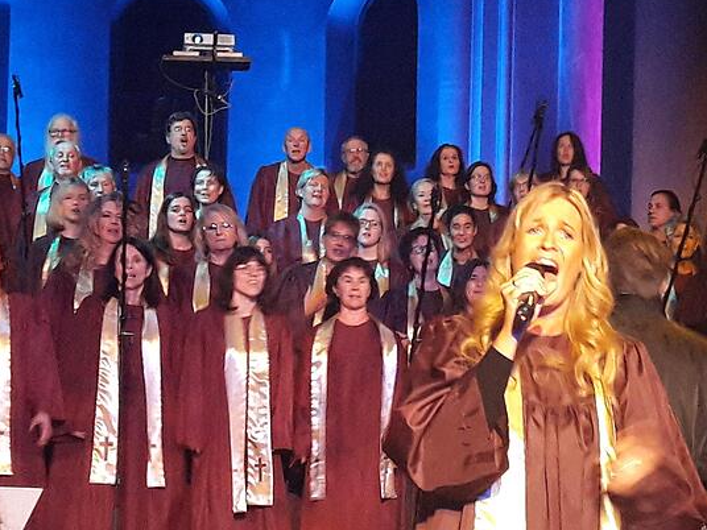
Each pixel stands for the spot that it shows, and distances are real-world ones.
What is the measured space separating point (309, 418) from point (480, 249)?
257cm

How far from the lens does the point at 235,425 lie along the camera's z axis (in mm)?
7981

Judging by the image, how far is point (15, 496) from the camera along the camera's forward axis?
3107 millimetres

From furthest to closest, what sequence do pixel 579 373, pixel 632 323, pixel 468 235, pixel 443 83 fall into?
pixel 443 83
pixel 468 235
pixel 632 323
pixel 579 373

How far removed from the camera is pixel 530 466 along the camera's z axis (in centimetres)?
356

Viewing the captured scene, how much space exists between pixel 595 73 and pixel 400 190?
3190 mm

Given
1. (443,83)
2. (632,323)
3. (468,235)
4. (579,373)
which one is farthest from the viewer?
(443,83)

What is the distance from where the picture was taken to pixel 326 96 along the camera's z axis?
52.8ft

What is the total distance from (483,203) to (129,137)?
598cm

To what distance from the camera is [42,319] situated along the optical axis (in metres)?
7.92

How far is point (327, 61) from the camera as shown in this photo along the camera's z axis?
637 inches

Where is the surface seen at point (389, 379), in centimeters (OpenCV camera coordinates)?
(18, 56, 812)

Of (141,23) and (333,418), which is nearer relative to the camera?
(333,418)

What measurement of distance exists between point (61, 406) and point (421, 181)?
11.7 ft

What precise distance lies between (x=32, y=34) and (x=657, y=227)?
7460mm

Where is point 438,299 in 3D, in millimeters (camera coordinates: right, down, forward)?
(481, 198, 9339)

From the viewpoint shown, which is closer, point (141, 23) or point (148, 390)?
point (148, 390)

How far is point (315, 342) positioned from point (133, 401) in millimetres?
938

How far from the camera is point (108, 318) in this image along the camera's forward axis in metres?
8.12

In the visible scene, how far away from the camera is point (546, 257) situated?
144 inches

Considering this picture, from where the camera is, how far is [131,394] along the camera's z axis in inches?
320

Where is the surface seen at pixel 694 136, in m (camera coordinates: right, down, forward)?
(2.36, -0.89, 11.42)

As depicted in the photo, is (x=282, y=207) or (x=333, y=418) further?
(x=282, y=207)
